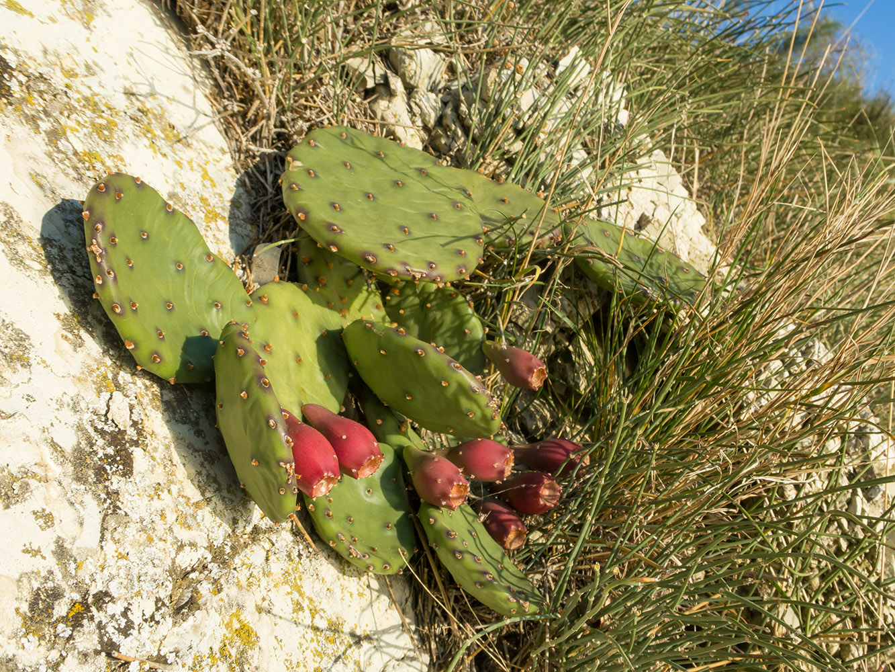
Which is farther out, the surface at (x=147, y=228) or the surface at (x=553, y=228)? the surface at (x=553, y=228)
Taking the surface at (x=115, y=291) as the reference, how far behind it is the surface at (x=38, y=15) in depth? 6.5 cm
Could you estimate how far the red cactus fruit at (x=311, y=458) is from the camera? 37.5 cm
